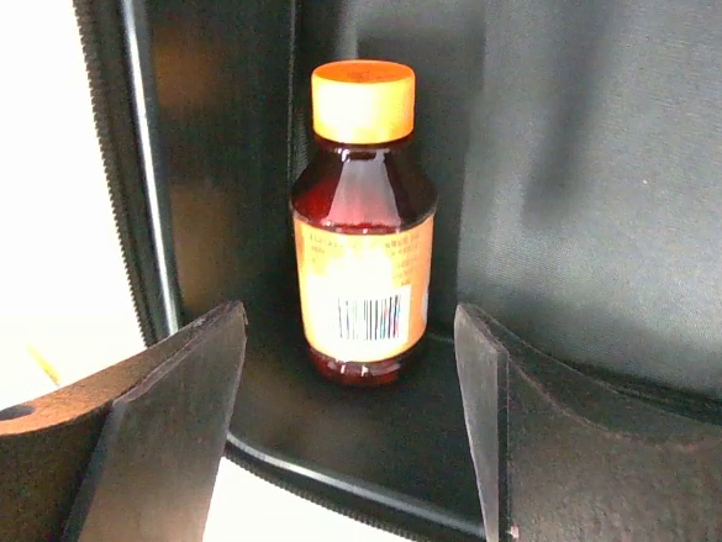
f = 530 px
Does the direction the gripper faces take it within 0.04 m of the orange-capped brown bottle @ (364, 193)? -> yes
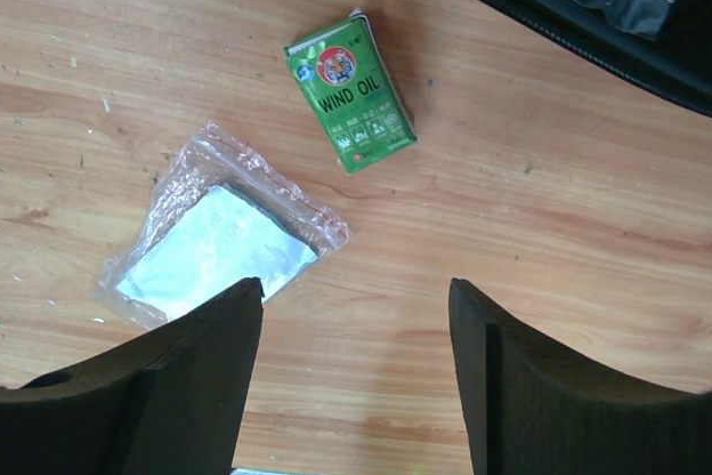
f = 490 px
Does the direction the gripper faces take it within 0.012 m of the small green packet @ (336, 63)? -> no
